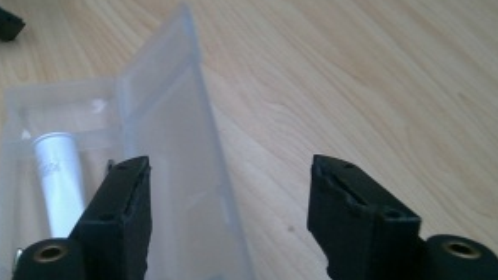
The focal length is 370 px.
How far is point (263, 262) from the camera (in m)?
0.21
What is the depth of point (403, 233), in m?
0.07
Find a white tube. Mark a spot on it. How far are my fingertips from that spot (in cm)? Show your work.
Where the fingertips would meet: at (228, 179), depth ≈ 11.2 cm
White tube: at (56, 150), depth ≈ 20.8 cm
Ahead = object depth − fingertip depth = 20.8 − 11.2 = 9.6 cm
Right of the fingertips ≈ -9.0 cm
Down from the fingertips ≈ -1.1 cm
Distance = √(ahead² + right² + down²) = √(9.6² + (-9.0)² + (-1.1)²) = 13.2 cm
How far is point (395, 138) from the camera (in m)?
0.26
